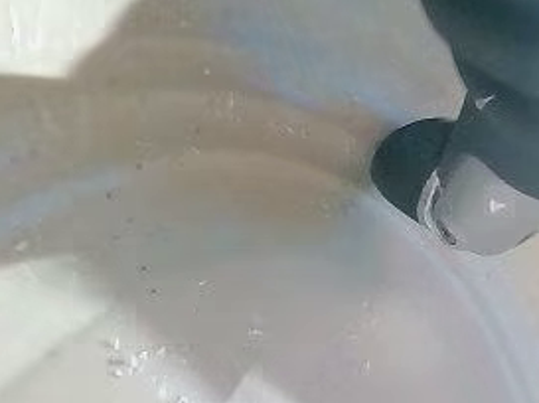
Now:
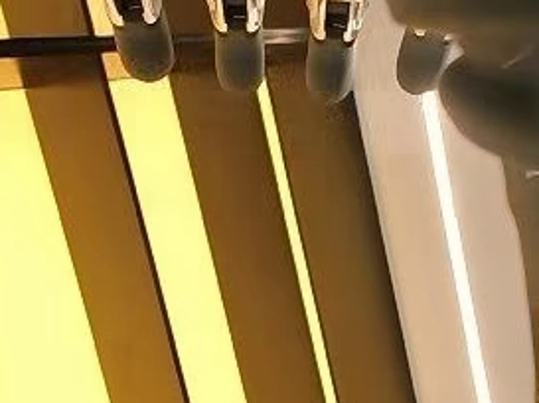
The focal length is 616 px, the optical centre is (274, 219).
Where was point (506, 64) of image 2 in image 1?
on the gripper
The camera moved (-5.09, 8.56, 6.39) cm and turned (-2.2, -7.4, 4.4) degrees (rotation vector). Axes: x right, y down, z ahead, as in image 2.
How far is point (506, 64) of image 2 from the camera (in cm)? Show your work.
In image 1: it moves with the camera, so can't triangulate
Estimated depth ≈ 5.4 cm
